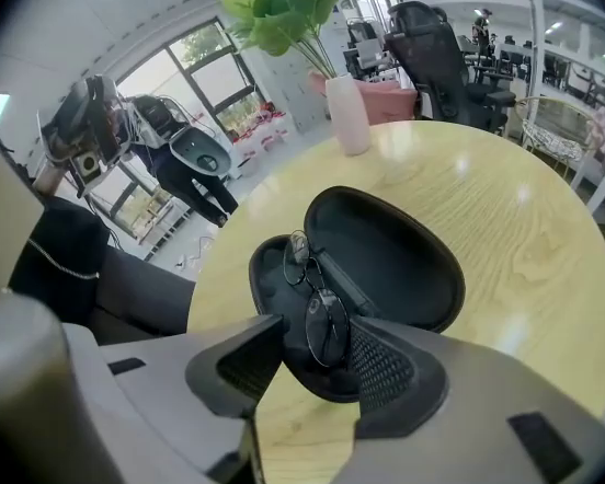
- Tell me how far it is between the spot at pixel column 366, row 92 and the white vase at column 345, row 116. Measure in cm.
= 105.0
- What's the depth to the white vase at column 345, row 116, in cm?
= 20.5
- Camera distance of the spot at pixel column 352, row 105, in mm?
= 189
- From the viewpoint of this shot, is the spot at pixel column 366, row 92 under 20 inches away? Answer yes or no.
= no
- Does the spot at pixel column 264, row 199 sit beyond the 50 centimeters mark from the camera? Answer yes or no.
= no
